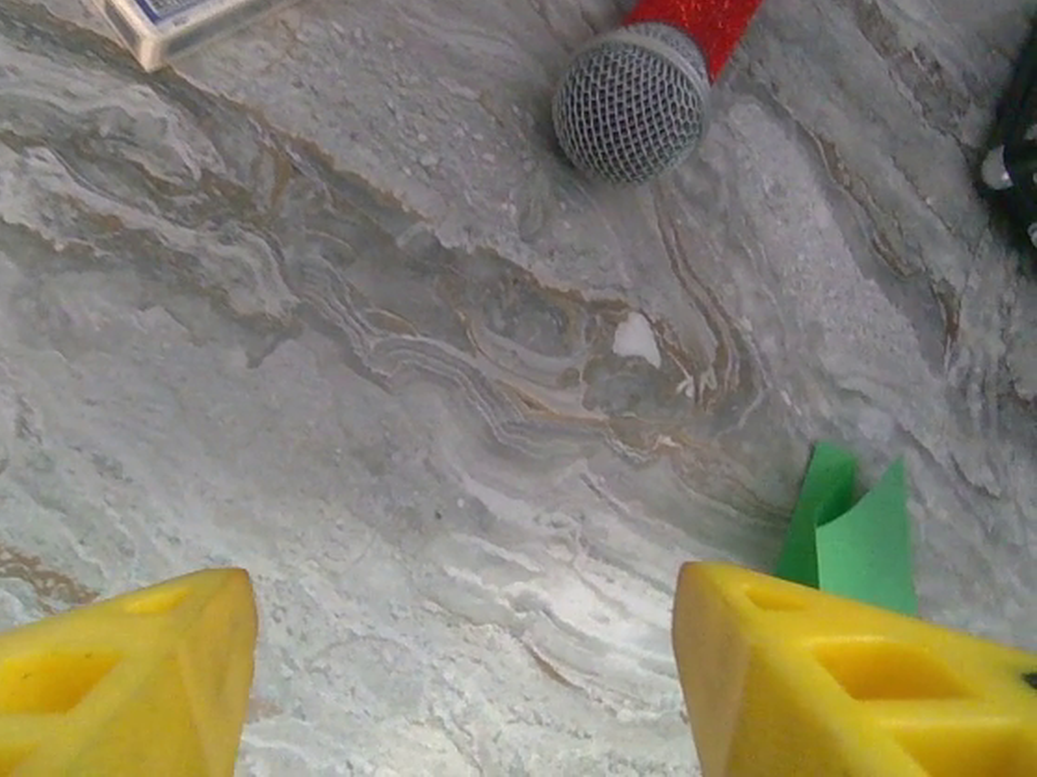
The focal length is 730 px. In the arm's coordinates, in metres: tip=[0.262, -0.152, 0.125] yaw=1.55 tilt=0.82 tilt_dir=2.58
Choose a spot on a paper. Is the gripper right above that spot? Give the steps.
Paper: pixel (844, 549)
Spot straight below the gripper: (256, 554)
Error right in the picture ≈ 0.217 m
Error up in the picture ≈ -0.005 m
Picture right, in the arm's axes = (cos(yaw), sin(yaw)) = (cos(1.55), sin(1.55)) = (0.021, 1.000)
Picture up, in the arm's axes = (-sin(yaw), cos(yaw)) = (-1.000, 0.021)
Move = error right * picture right + error up * picture up = 0.217 * (0.021, 1.000) + (-0.005) * (-1.000, 0.021) = (0.010, 0.217) m
New position = tip + move = (0.262, -0.152) + (0.010, 0.217) = (0.272, 0.065) m
Length of the move = sqrt(0.010^2 + 0.217^2) = 0.217 m
Lined up (within 0.02 m)? 0.217 >= 0.02, so no
